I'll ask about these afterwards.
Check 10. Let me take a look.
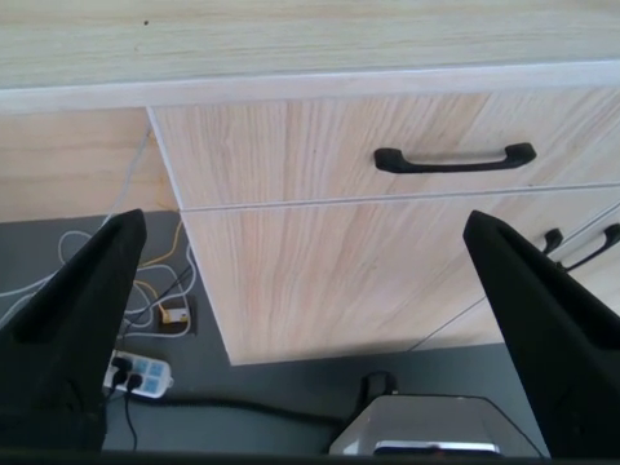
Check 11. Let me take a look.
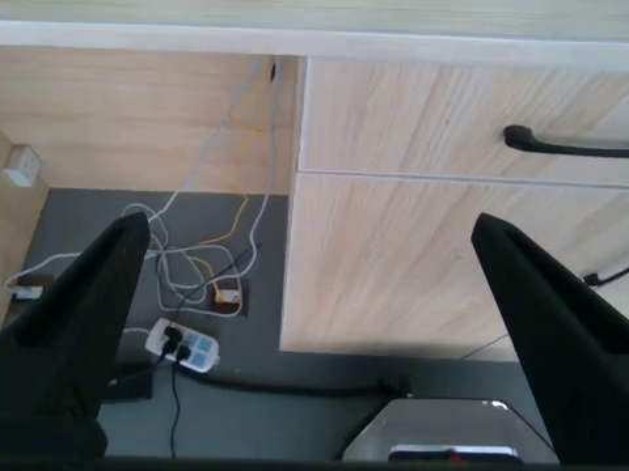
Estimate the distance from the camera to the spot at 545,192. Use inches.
~17.5 inches
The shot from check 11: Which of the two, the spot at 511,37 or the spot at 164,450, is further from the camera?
The spot at 164,450
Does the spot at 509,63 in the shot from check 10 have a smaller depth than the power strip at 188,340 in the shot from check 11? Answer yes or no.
Yes
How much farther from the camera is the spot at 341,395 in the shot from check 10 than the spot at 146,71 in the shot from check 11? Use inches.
7.6 inches
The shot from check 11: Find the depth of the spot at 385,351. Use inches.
~40.0 inches
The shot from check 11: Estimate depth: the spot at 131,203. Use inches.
~46.9 inches
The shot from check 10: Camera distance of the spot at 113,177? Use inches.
~40.3 inches
